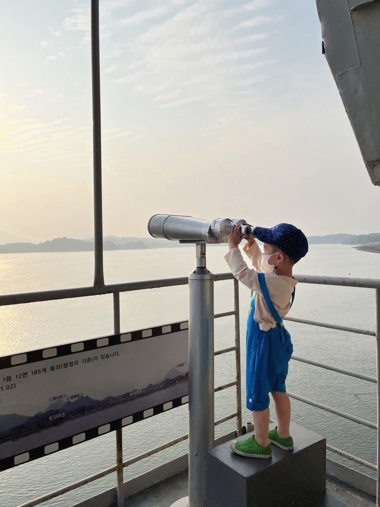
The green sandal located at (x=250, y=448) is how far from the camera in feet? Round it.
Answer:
7ft
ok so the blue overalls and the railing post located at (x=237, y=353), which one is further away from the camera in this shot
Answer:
The railing post
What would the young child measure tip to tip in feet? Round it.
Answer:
3ft
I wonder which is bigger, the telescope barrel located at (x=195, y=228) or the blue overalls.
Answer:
The blue overalls
